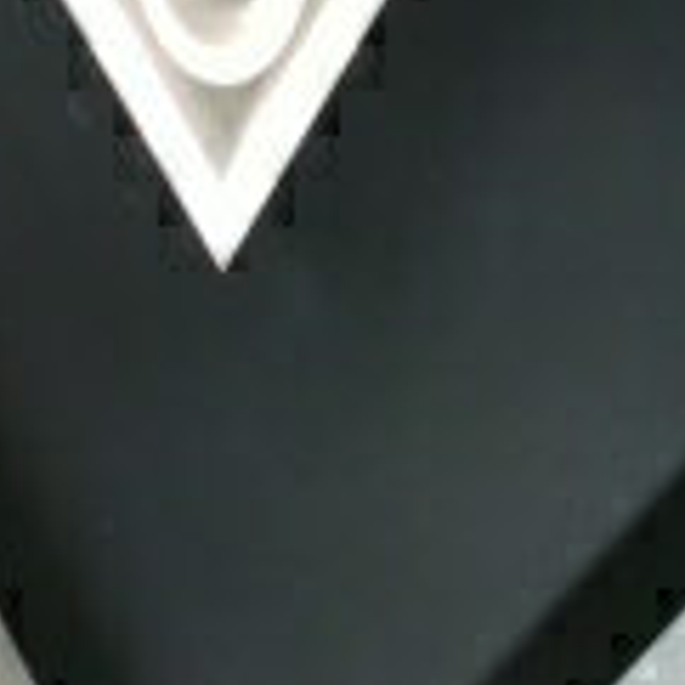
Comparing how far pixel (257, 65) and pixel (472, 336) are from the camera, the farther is pixel (472, 336).
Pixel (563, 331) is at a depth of 19.9cm.
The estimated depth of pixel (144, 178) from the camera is 18.5cm.
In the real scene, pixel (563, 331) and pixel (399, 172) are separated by 4.2cm, point to point.
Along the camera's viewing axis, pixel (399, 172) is 19.0cm out.
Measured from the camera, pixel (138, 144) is 18.4cm away.
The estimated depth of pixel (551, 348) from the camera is 20.0cm.
